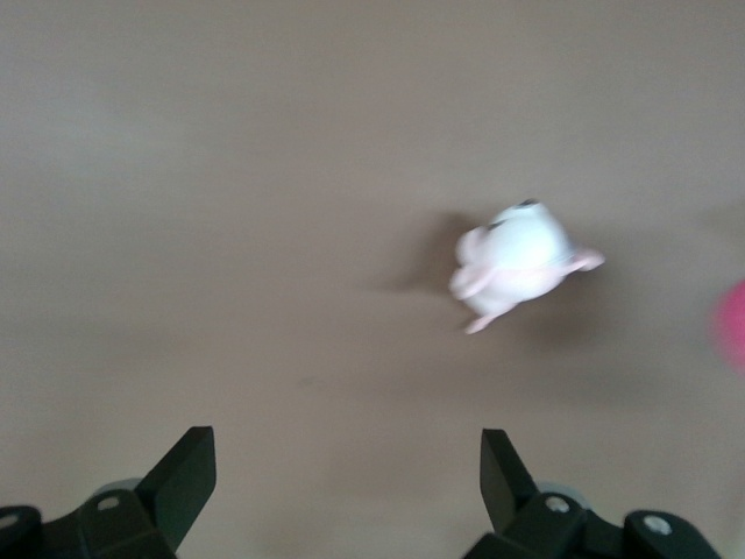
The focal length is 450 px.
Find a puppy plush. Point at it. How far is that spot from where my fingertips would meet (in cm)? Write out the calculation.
Where the fingertips would meet: pixel (347, 455), depth: about 16.4 cm
Puppy plush: pixel (517, 257), depth: about 49.4 cm
Ahead = object depth - fingertip depth = 49.4 - 16.4 = 33.0 cm
Right of the fingertips: about 16.5 cm
Down from the fingertips: about -9.1 cm
Total distance = sqrt(ahead^2 + right^2 + down^2) = sqrt(33.0^2 + 16.5^2 + (-9.1)^2) = 38.0 cm
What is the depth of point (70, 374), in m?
0.602
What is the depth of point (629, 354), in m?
0.710
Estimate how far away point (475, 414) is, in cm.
69.0
